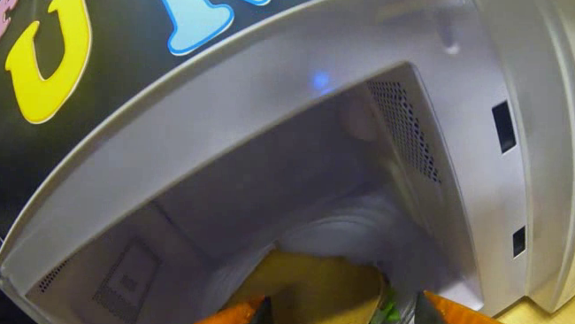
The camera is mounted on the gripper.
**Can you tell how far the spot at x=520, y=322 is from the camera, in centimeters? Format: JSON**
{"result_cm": 11.9}

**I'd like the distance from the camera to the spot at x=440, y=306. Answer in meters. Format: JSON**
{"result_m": 0.102}

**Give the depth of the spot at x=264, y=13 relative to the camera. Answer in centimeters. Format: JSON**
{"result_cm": 36.8}

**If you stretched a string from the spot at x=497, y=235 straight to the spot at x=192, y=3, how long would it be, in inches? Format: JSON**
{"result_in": 18.8}

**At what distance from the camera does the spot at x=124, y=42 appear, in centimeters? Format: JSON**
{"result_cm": 38.0}

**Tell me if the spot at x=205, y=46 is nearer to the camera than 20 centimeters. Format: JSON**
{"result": false}

